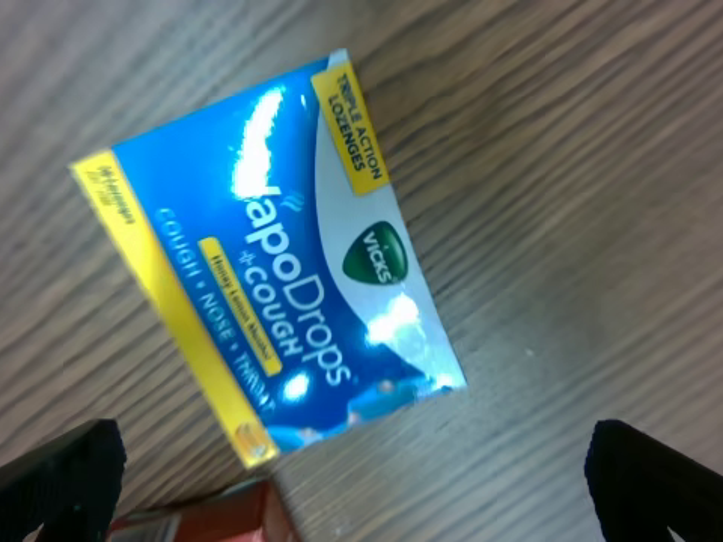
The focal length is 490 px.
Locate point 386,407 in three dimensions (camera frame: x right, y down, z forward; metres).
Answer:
(0.008, 0.046, 0.164)

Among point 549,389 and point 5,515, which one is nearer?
point 5,515

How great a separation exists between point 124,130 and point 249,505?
0.145 metres

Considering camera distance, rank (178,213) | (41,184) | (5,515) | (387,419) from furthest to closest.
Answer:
(387,419), (41,184), (178,213), (5,515)

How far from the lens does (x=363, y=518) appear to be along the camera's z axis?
0.216 meters

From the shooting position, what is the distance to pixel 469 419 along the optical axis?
0.203 meters

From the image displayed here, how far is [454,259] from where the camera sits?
0.178m

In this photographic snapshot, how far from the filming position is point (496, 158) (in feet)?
0.550

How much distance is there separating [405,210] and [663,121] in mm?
93

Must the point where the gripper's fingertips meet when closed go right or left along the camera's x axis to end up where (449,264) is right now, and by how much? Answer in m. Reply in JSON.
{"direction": "right", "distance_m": 0.035}

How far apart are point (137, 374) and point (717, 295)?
8.94 inches

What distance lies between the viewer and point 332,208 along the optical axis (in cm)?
13.6

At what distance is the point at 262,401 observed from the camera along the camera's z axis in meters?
0.157

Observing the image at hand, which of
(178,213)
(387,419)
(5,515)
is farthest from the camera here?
(387,419)

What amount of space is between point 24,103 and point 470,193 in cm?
14.6

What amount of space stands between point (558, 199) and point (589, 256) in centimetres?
2.7

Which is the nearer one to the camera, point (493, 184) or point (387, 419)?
point (493, 184)

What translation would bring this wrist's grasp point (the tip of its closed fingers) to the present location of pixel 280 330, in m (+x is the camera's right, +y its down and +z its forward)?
(-0.022, -0.016, 0.053)

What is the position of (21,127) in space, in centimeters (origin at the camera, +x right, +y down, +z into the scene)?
(-10.6, -4.5, 14.8)

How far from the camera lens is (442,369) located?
0.161 metres

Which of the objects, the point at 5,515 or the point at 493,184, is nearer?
the point at 5,515

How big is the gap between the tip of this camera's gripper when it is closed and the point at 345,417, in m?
0.070

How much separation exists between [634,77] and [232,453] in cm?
20.2

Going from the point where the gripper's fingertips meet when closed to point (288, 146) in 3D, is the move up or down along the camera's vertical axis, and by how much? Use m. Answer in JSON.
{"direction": "up", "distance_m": 0.068}

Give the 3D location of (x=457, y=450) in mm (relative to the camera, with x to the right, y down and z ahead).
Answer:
(40, 76, 208)

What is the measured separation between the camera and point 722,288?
7.65 inches

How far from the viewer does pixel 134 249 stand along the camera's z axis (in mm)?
137
